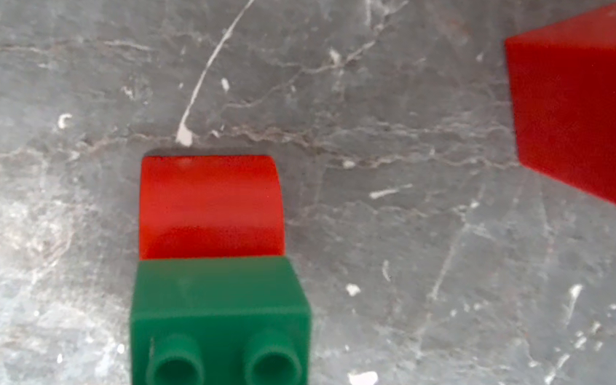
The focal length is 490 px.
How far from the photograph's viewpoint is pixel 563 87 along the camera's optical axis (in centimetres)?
11.4

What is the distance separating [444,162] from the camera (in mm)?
134

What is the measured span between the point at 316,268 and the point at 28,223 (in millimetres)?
74

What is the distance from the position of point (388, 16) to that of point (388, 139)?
1.11 inches

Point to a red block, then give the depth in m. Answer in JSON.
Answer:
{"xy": [574, 103], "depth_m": 0.113}

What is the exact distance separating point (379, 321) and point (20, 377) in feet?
0.32

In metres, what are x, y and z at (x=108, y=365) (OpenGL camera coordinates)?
(-0.053, -0.042, -0.127)

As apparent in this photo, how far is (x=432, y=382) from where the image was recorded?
0.15 metres

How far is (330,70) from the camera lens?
11.8 centimetres

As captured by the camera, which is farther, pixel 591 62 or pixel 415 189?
pixel 415 189

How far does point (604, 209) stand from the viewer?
0.15 metres

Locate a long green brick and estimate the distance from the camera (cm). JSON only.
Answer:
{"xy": [218, 351], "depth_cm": 8.7}

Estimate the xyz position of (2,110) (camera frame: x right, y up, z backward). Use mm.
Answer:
(-70, 17, -101)

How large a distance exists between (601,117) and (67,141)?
0.11 meters

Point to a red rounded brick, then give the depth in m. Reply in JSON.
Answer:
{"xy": [207, 205], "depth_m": 0.106}

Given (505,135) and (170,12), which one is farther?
(505,135)

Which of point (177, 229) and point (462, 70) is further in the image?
point (462, 70)

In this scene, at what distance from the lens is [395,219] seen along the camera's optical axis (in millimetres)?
135

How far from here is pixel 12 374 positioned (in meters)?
0.12

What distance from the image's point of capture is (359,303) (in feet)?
0.46
